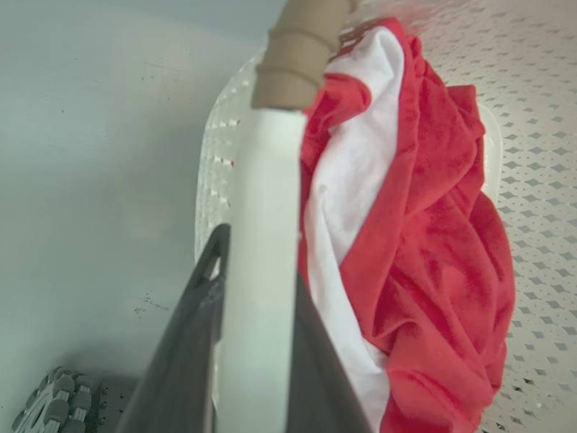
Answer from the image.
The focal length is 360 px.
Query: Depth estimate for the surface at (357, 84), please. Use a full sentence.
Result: The photo places the surface at (357, 84) at a depth of 5.5 in.
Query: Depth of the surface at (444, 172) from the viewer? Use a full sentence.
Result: The photo places the surface at (444, 172) at a depth of 6.6 in.
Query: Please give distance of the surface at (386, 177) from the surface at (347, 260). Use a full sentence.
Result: The surface at (386, 177) and the surface at (347, 260) are 1.5 in apart.
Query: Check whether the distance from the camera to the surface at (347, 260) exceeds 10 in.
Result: no
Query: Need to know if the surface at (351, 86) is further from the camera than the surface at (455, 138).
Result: no
